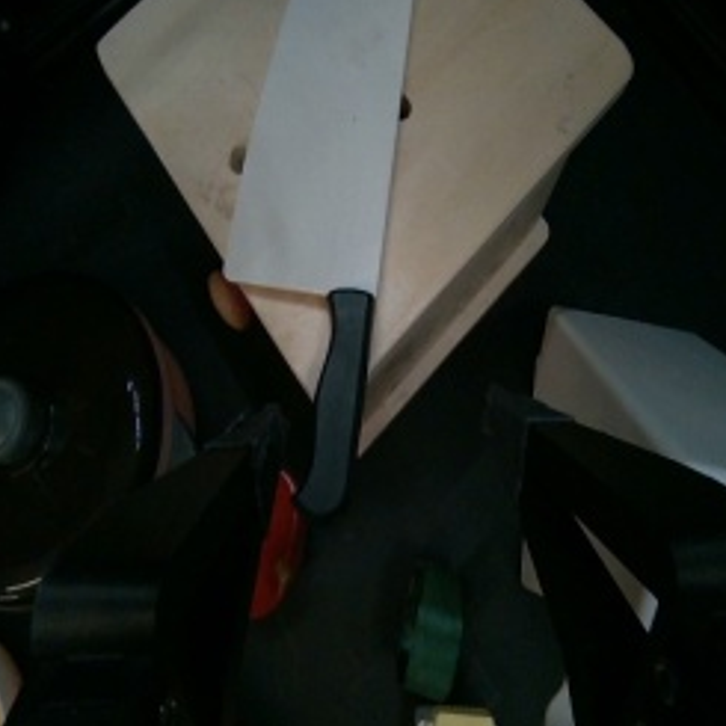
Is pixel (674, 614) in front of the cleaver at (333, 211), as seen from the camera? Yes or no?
Yes

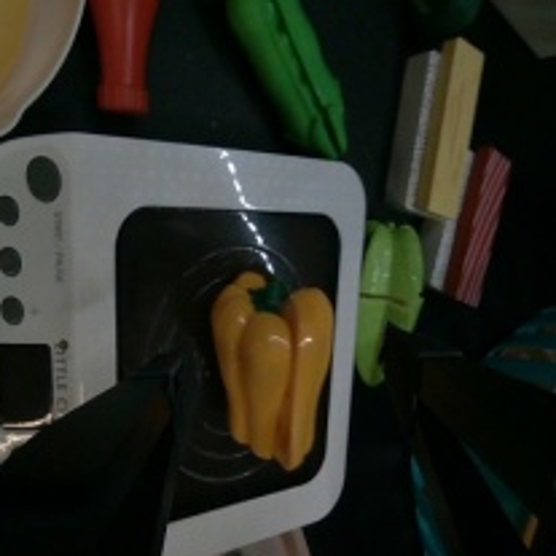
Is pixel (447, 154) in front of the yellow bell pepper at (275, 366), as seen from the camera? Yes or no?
No

